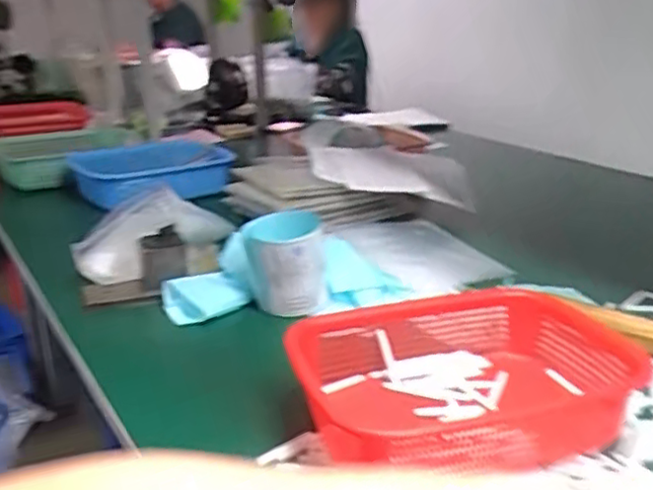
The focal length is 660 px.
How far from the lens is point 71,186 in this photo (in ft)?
4.08

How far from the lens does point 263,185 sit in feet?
3.83

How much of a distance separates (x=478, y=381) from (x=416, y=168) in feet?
2.03

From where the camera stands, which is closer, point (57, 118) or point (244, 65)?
point (57, 118)

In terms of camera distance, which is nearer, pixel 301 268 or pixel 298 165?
pixel 301 268

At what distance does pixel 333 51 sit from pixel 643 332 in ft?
5.28

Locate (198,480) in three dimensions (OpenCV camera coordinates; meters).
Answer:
(-0.060, 0.110, 0.307)

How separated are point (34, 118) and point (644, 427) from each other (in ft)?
4.70

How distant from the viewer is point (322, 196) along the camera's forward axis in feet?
3.40

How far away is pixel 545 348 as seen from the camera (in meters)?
0.67

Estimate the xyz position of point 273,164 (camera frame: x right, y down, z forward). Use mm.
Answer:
(-93, -142, 1155)

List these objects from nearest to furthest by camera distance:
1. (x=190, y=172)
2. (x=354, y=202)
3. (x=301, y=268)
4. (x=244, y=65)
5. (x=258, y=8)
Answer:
1. (x=301, y=268)
2. (x=354, y=202)
3. (x=190, y=172)
4. (x=258, y=8)
5. (x=244, y=65)

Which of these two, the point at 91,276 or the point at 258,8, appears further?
the point at 258,8

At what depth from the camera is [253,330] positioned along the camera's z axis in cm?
79.7

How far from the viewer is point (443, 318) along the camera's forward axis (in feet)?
2.17

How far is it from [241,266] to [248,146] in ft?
3.09

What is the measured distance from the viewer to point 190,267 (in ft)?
2.73

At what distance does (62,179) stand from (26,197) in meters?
0.12

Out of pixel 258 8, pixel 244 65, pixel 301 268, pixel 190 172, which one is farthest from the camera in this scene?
pixel 244 65

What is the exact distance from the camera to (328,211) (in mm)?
1064

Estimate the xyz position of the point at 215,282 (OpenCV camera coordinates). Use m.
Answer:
(-0.141, 0.047, 0.831)

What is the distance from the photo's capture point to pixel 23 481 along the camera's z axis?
312 mm

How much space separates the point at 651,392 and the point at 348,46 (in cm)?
166.6
